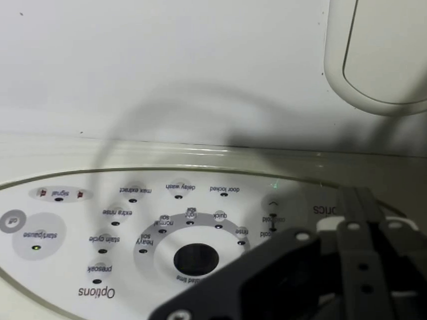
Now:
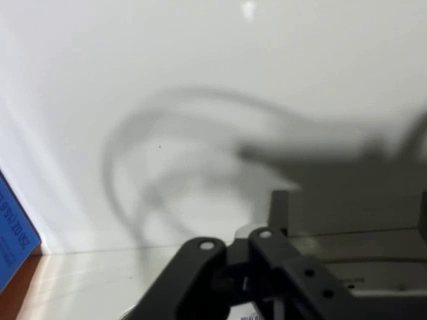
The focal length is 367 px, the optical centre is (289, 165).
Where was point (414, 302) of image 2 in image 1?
on the gripper
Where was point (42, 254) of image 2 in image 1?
out of view
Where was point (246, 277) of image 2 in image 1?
on the gripper
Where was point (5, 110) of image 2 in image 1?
out of view
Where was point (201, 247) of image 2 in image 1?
on the gripper
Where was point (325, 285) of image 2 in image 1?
on the gripper
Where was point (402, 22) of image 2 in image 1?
out of view
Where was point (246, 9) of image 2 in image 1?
out of view
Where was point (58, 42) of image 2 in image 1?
out of view
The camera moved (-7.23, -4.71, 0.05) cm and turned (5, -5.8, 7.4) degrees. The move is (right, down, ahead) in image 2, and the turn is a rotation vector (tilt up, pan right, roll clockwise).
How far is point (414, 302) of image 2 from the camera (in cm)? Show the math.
In image 1: it moves with the camera, so can't triangulate
Depth by eye ≈ 9.3 cm
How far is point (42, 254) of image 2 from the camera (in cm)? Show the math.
In image 1: out of view, so can't triangulate
Depth by eye ≈ 34.6 cm
